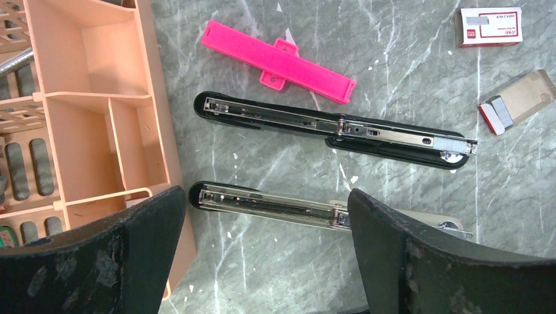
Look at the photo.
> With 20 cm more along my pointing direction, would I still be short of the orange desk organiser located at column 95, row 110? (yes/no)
No.
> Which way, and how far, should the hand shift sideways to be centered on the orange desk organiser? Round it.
Left: 16 cm.
